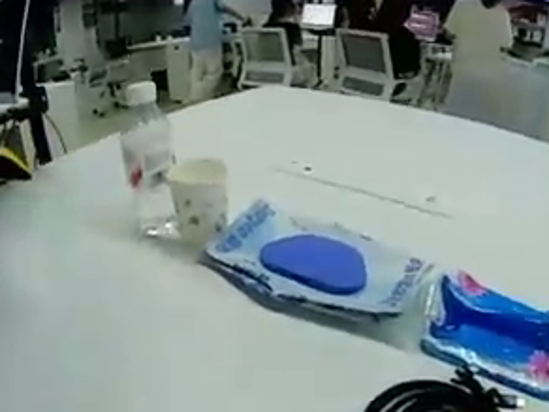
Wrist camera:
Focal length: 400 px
To get the cup onto the cap near (140, 93), is the required image direction down or up?
up

Is the cup narrower than 3 cm or not? Reply YES or NO.
NO

Keeping the camera still, which direction would the cap near (140, 93) have to move to be centred left-to-right in the image? Answer left or right.
right

